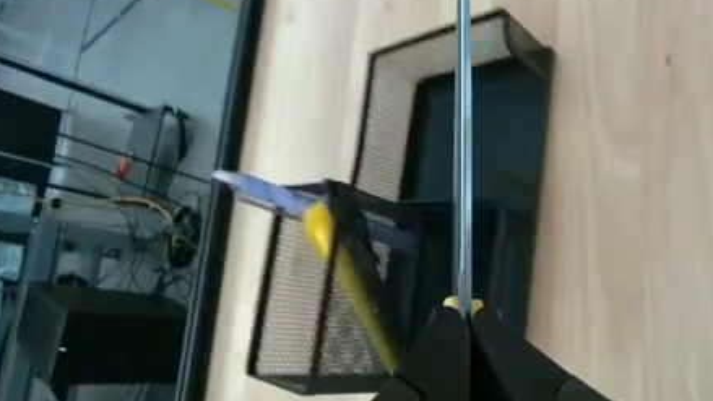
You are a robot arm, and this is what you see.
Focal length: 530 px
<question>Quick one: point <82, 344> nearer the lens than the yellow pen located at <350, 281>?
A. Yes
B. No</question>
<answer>B</answer>
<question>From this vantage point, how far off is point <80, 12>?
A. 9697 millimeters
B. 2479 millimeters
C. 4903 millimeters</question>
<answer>C</answer>
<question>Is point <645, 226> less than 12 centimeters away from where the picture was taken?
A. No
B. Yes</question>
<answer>A</answer>
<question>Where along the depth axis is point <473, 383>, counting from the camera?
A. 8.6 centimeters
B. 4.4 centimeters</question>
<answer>A</answer>
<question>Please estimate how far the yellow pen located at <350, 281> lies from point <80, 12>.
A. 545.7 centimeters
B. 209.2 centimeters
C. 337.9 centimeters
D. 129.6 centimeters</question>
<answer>A</answer>
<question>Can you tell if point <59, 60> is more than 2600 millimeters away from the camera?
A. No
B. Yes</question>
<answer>B</answer>
